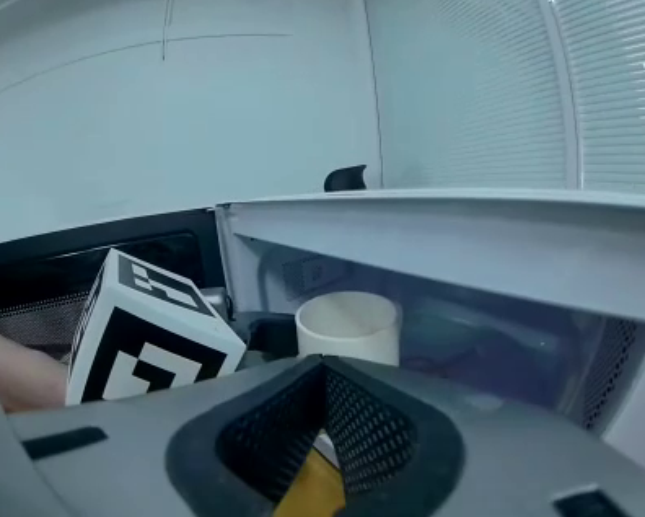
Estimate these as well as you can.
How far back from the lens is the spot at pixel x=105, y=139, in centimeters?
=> Approx. 122.3 centimeters
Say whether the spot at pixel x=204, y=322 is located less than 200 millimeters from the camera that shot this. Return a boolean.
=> True
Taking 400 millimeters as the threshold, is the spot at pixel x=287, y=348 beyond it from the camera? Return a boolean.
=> False
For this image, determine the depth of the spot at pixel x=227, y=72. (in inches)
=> Approx. 53.4 inches
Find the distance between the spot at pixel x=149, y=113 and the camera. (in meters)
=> Approx. 1.278 meters
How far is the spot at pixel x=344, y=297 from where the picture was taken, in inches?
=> Approx. 8.9 inches
